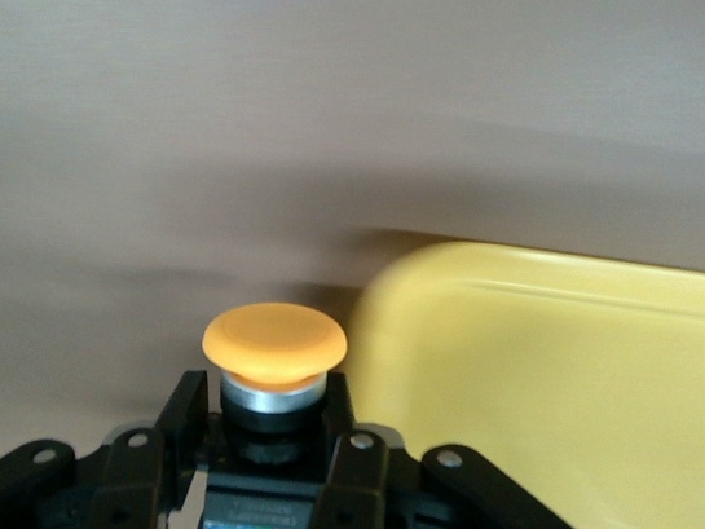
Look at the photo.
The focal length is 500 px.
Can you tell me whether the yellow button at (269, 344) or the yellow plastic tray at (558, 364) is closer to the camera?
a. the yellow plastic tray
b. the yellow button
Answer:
b. the yellow button
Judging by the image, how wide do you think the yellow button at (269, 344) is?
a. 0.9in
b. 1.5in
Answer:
b. 1.5in
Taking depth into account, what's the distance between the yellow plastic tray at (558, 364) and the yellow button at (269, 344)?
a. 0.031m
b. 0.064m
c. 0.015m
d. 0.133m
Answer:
d. 0.133m
